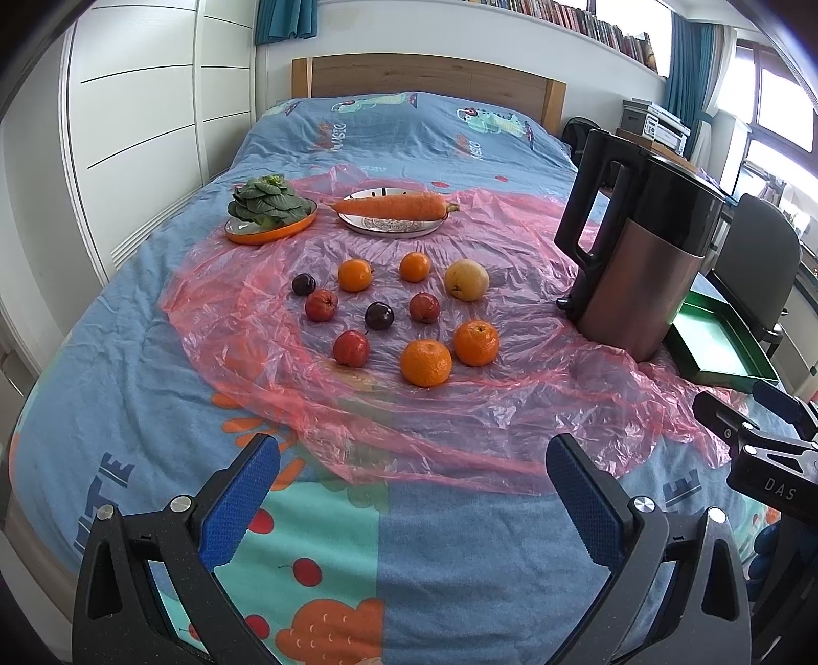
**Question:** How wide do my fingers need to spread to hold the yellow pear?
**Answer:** roughly 0.052 m

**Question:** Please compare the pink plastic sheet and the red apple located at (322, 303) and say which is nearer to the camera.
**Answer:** The pink plastic sheet, I think.

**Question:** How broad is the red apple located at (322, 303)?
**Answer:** It's about 0.034 m across.

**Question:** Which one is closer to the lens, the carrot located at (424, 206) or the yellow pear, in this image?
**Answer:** The yellow pear.

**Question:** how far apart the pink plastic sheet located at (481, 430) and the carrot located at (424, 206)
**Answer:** Just about 0.381 m.

